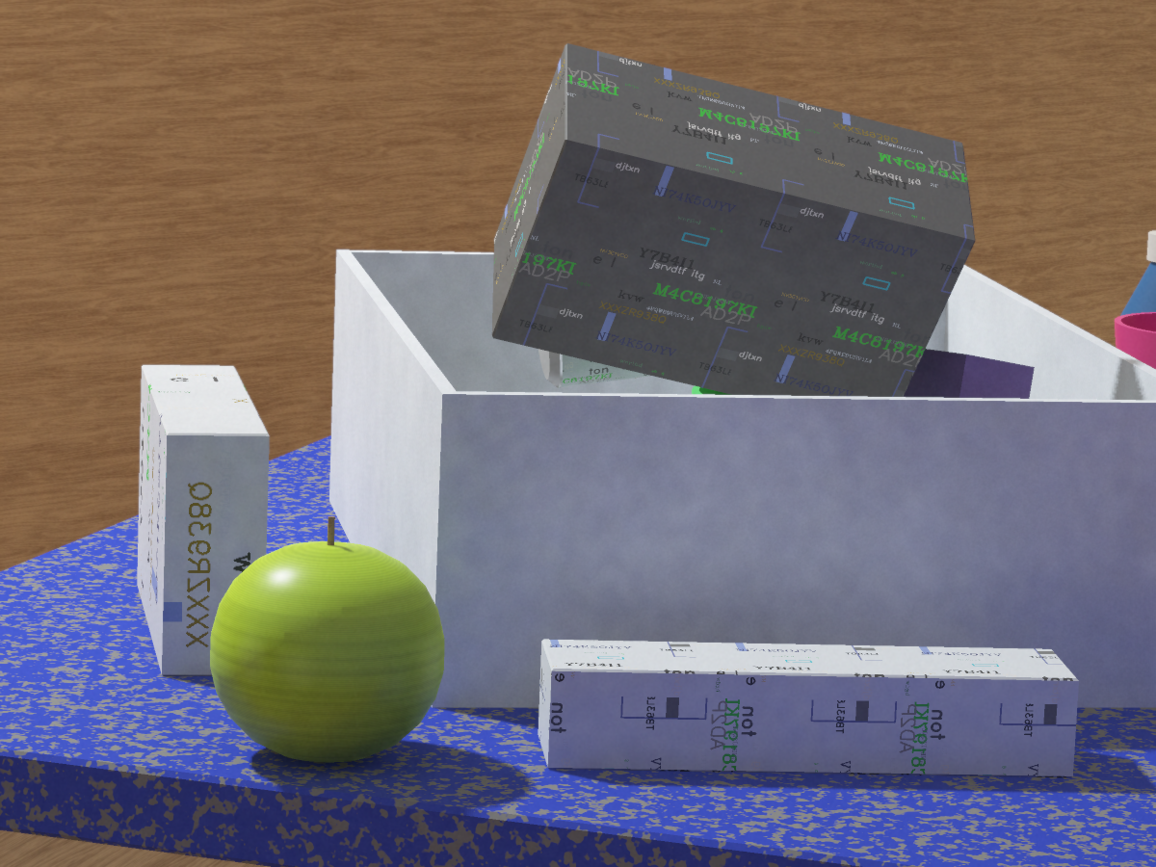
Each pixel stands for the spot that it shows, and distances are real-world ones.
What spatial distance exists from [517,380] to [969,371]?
0.294 metres

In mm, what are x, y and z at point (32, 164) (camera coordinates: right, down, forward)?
(-733, -362, 5352)

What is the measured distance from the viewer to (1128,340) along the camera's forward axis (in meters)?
1.849

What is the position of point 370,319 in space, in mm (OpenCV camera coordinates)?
(-90, -49, 1724)

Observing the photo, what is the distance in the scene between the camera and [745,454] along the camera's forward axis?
150.4cm

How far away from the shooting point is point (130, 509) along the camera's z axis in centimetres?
556.2

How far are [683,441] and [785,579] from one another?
67mm

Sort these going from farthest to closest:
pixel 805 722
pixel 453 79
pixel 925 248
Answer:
pixel 453 79
pixel 925 248
pixel 805 722

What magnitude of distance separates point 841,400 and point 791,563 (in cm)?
6.5

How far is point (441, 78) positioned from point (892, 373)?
426.0 cm

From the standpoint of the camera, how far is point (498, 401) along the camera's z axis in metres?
1.485

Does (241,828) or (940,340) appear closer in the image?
(241,828)

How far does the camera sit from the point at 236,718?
1404 mm

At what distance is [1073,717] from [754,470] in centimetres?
16.0

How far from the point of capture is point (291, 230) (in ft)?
18.672

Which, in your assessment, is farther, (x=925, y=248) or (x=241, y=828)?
(x=925, y=248)

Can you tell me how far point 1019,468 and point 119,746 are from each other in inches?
14.15

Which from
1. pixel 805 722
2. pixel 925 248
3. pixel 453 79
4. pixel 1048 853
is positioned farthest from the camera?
pixel 453 79

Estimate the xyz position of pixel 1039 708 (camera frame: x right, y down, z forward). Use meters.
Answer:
(0.166, 0.099, 1.430)

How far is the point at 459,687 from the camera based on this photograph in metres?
1.502

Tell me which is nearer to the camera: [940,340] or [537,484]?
[537,484]

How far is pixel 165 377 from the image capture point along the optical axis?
5.394 feet

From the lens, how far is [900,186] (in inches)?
63.02
